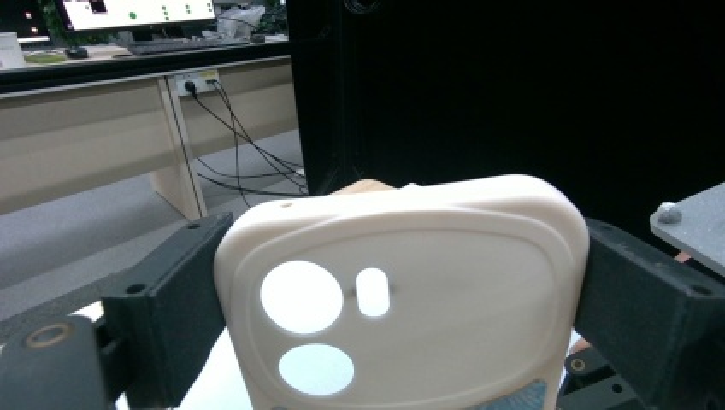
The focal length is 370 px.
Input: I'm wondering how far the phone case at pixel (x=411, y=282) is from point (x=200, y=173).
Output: Around 2.3 metres, point to point.
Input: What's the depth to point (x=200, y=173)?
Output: Maybe 2.1 metres.
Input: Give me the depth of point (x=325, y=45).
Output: It's about 1.3 metres away.
